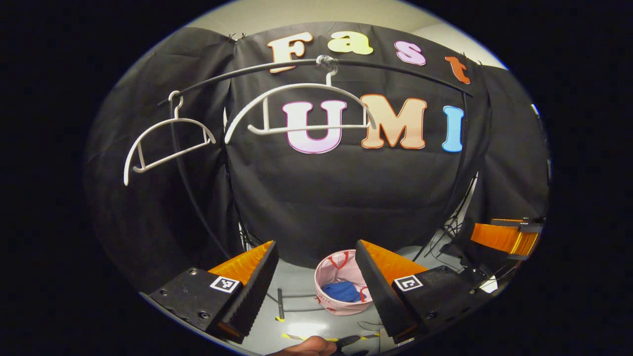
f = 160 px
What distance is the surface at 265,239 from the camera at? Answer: 99.5 centimetres
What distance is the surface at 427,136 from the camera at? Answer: 59.1 centimetres
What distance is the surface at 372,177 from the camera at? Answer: 73.0 centimetres
